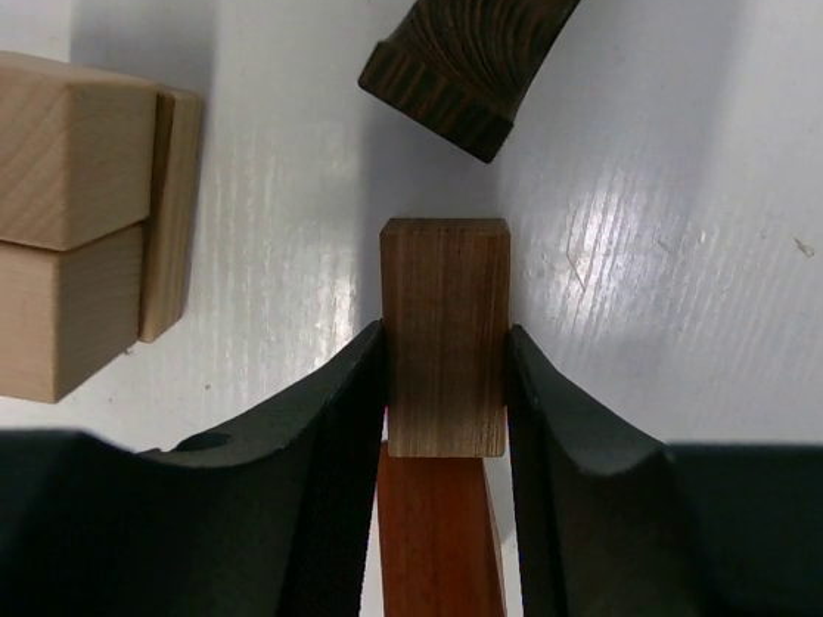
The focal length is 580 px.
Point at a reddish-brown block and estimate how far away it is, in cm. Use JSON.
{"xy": [438, 536], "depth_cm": 14.7}
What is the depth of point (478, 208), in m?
0.142
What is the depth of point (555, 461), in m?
0.069
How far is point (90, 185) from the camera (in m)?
0.104
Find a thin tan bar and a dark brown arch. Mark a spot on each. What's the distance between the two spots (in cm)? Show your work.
Thin tan bar: pixel (174, 211), depth ~ 13.3 cm
Dark brown arch: pixel (494, 19), depth ~ 11.3 cm
Gap across the image ~ 8.2 cm
Depth gap = 13.3 - 11.3 = 2.0 cm
Distance = sqrt(gap across the image**2 + depth gap**2) = sqrt(8.2**2 + 2.0**2) = 8.4 cm
